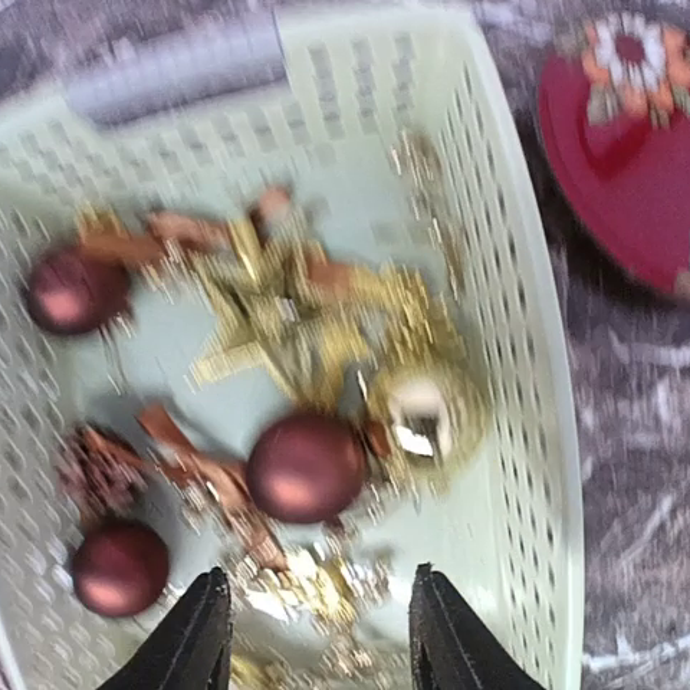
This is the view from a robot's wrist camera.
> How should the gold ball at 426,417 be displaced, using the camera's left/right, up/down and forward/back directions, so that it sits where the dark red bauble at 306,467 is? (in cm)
left by 4.2 centimeters, then down by 1.7 centimeters, then back by 0.2 centimeters
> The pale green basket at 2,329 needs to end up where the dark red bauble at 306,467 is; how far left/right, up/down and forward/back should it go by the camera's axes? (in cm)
right by 12.9 centimeters, then down by 4.9 centimeters, then back by 0.9 centimeters
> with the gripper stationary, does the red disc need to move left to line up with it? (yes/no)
yes
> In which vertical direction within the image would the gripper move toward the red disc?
up
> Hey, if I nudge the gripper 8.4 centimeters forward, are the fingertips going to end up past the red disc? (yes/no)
no
